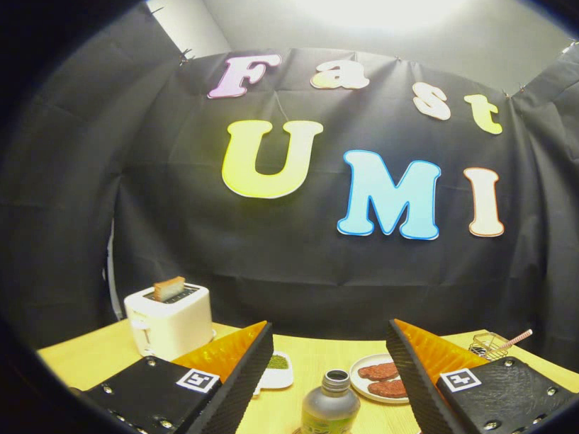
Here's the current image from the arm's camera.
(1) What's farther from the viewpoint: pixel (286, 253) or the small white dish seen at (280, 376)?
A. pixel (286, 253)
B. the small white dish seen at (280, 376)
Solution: A
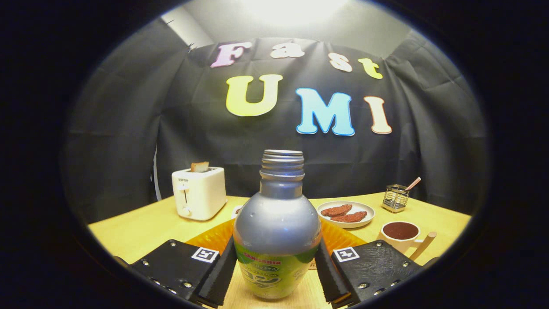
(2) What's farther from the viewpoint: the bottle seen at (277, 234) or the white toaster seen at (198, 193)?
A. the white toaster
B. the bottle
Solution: A
